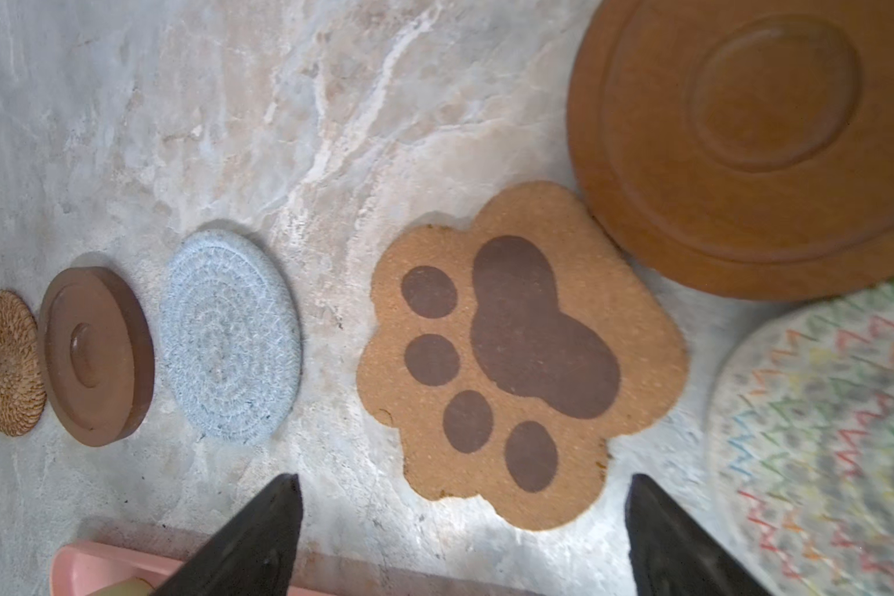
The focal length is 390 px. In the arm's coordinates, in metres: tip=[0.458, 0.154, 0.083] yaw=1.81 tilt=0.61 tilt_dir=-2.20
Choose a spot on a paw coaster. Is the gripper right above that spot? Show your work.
Paw coaster: pixel (526, 355)
Spot straight below the gripper: (513, 413)
Gap right in the image ≈ 0.005 m
Gap up in the image ≈ 0.021 m
Image right, in the arm's axes = (cos(yaw), sin(yaw)) = (cos(1.81), sin(1.81)) = (-0.237, 0.972)
Image up, in the arm's axes = (-sin(yaw), cos(yaw)) = (-0.972, -0.237)
Move = gap right × image right + gap up × image up = 0.005 × (-0.237, 0.972) + 0.021 × (-0.972, -0.237) = (-0.022, 0.000) m
Goal = tip + move = (0.458, 0.154) + (-0.022, 0.000) = (0.436, 0.154) m
Length of the move = √((-0.022)² + 0.000²) = 0.022 m
Lined up (within 0.02 m)? 0.022 ≥ 0.02, so no
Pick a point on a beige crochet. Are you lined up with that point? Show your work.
Beige crochet: pixel (4, 336)
Spot straight below the gripper: (513, 413)
Gap right in the image ≈ -0.409 m
Gap up in the image ≈ 0.003 m
Image right, in the arm's axes = (cos(yaw), sin(yaw)) = (cos(1.81), sin(1.81)) = (-0.237, 0.972)
Image up, in the arm's axes = (-sin(yaw), cos(yaw)) = (-0.972, -0.237)
Move = gap right × image right + gap up × image up = -0.409 × (-0.237, 0.972) + 0.003 × (-0.972, -0.237) = (0.094, -0.398) m
Goal = tip + move = (0.458, 0.154) + (0.094, -0.398) = (0.552, -0.244) m
Length of the move = √(0.094² + (-0.398)²) = 0.409 m
Lined up (within 0.02 m)? 0.409 ≥ 0.02, so no
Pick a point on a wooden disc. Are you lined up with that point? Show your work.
Wooden disc: pixel (97, 345)
Spot straight below the gripper: (513, 413)
Gap right in the image ≈ -0.275 m
Gap up in the image ≈ 0.005 m
Image right, in the arm's axes = (cos(yaw), sin(yaw)) = (cos(1.81), sin(1.81)) = (-0.237, 0.972)
Image up, in the arm's axes = (-sin(yaw), cos(yaw)) = (-0.972, -0.237)
Move = gap right × image right + gap up × image up = -0.275 × (-0.237, 0.972) + 0.005 × (-0.972, -0.237) = (0.060, -0.268) m
Goal = tip + move = (0.458, 0.154) + (0.060, -0.268) = (0.518, -0.114) m
Length of the move = √(0.060² + (-0.268)²) = 0.275 m
Lined up (within 0.02 m)? 0.275 ≥ 0.02, so no
